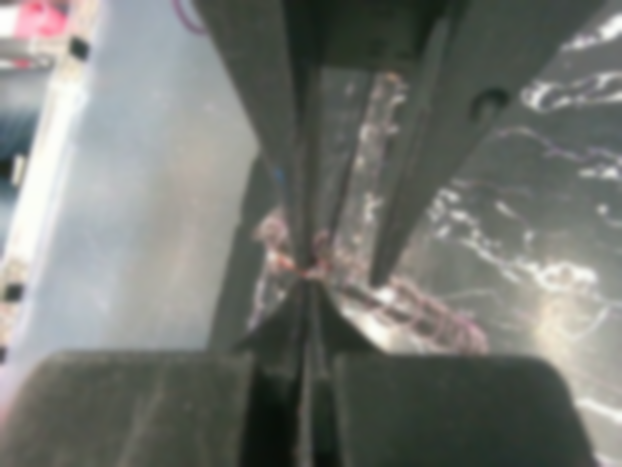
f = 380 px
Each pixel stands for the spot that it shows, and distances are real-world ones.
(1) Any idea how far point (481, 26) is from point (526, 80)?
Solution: 0.016 meters
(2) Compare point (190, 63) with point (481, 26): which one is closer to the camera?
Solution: point (481, 26)
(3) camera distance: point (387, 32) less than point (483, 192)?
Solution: yes
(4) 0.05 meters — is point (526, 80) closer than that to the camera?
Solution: no
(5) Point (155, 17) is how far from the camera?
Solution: 0.569 meters
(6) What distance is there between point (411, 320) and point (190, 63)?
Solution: 0.444 meters
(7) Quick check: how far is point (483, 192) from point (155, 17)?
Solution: 0.537 meters
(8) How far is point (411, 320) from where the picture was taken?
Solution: 0.357 meters
